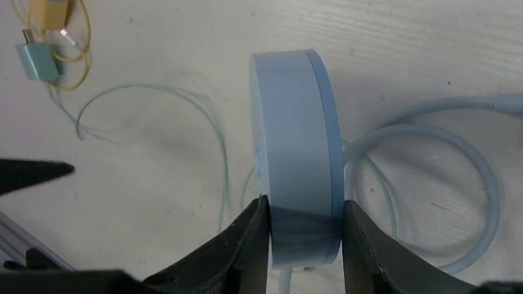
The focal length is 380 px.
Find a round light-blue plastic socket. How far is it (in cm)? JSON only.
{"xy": [297, 135], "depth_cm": 13.3}
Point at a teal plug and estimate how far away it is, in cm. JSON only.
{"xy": [36, 55], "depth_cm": 44.4}
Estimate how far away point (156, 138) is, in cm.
39.6
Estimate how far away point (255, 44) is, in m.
0.314
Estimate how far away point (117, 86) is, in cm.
41.6
